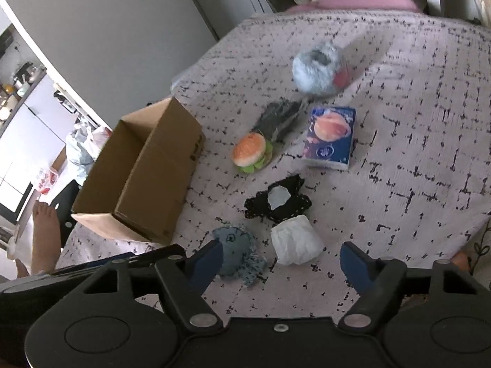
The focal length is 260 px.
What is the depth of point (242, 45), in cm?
53.9
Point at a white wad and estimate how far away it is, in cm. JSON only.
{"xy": [296, 238], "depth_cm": 23.0}
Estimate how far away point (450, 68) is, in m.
0.30
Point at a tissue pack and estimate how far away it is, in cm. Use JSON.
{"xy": [329, 136], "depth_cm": 27.4}
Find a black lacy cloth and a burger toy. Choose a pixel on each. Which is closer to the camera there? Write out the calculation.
Black lacy cloth: at (277, 202), depth ~ 26.3 cm
Burger toy: at (251, 152), depth ~ 30.5 cm
Compare the depths: 26.3 < 30.5
Answer: black lacy cloth
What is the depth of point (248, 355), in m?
0.04
